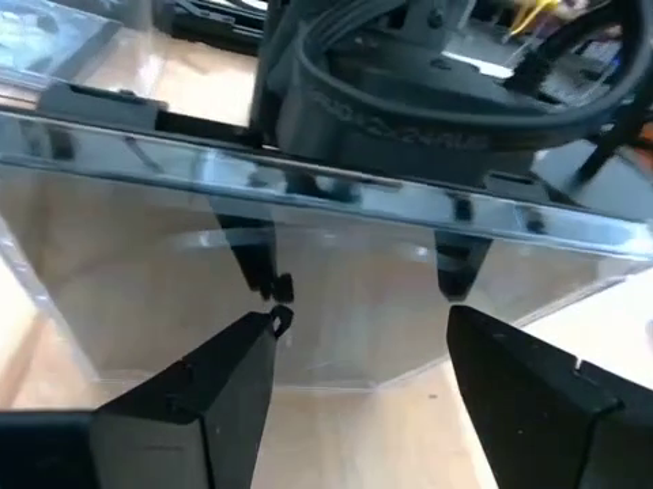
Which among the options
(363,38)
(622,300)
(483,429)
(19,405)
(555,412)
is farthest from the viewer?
(622,300)

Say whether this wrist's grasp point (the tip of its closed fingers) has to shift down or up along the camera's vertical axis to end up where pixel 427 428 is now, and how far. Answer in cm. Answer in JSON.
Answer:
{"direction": "down", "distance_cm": 6.4}

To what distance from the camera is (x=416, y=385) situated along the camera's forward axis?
0.22 metres

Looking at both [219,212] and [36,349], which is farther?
[36,349]

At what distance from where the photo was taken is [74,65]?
309 millimetres

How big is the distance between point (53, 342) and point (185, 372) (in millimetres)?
142

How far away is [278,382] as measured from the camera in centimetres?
19.1

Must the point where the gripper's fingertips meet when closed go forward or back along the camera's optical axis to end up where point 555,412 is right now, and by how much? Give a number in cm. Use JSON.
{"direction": "back", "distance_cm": 4.3}

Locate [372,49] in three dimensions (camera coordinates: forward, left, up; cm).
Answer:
(12.3, -1.3, 5.4)

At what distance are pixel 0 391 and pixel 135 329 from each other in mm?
72

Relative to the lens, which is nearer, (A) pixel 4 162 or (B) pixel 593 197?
(A) pixel 4 162

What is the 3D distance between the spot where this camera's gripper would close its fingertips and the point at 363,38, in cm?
8.3

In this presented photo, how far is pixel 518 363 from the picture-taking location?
0.08 m

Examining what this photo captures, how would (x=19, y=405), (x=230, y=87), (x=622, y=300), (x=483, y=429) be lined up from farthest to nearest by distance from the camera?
1. (x=230, y=87)
2. (x=622, y=300)
3. (x=19, y=405)
4. (x=483, y=429)

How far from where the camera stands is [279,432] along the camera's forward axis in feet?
0.59

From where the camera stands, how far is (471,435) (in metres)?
0.20

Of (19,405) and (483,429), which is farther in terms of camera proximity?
(19,405)

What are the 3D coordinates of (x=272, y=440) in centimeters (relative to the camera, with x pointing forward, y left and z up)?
(17.6, 2.2, -7.9)

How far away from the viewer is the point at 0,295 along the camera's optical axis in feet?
0.61

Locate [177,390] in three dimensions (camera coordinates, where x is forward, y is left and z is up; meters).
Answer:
(0.063, 0.022, -0.021)

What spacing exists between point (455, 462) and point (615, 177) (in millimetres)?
335

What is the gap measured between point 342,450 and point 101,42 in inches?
13.28

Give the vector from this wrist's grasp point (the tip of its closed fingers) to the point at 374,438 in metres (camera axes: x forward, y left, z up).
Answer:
(0.080, -0.012, -0.064)

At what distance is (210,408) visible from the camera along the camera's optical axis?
0.197 ft

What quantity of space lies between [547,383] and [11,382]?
0.593 feet

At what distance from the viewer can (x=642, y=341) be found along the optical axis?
290mm
